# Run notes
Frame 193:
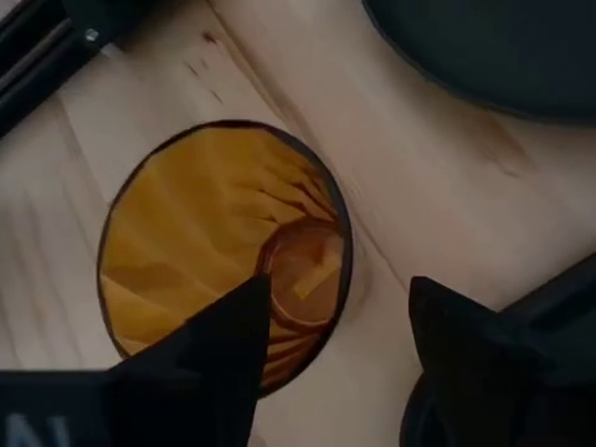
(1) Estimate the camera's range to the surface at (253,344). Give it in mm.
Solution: 83 millimetres
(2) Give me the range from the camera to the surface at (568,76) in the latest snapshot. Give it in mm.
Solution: 195 millimetres
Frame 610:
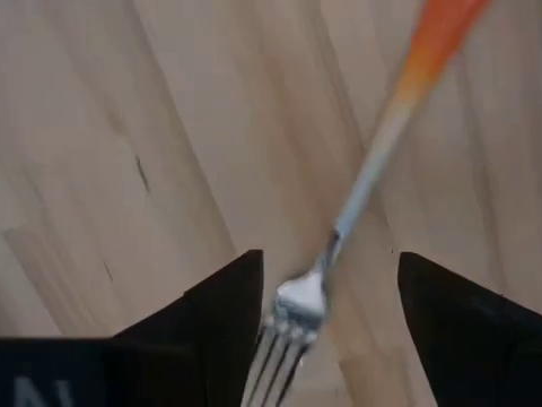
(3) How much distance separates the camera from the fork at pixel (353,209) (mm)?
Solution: 121 millimetres
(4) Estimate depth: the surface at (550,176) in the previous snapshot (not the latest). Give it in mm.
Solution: 195 millimetres
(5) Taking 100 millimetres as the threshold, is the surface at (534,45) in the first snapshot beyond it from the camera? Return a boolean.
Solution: true
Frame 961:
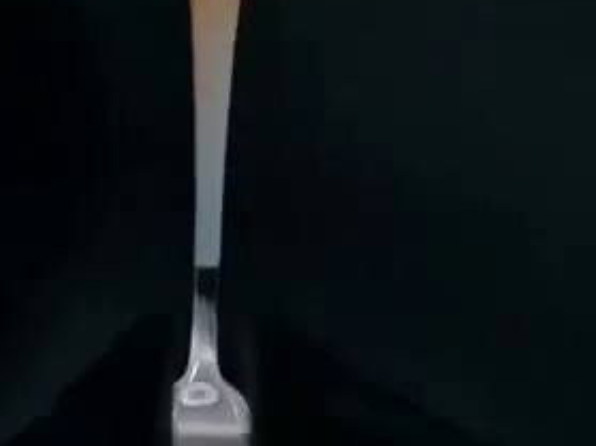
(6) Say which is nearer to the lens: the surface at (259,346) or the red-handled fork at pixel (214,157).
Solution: the surface at (259,346)
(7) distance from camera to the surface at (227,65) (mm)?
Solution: 128 millimetres
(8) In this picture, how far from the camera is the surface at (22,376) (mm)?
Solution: 130 millimetres
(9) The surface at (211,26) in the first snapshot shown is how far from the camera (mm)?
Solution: 284 millimetres
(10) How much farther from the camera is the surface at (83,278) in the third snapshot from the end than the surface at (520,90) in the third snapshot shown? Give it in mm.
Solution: 142 millimetres
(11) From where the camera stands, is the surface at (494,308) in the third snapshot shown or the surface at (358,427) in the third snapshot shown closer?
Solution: the surface at (358,427) in the third snapshot shown
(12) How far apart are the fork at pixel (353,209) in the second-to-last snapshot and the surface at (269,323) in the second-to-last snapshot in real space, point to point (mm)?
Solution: 55 millimetres
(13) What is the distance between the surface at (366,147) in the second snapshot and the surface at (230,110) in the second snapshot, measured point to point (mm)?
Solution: 45 millimetres
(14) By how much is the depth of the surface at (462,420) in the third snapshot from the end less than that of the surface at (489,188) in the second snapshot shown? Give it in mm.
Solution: 31 millimetres
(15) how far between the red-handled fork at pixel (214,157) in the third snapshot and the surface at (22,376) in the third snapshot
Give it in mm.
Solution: 58 millimetres
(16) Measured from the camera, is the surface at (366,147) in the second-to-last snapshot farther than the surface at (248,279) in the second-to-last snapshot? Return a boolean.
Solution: true
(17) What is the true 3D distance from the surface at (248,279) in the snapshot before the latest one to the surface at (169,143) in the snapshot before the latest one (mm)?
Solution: 64 millimetres
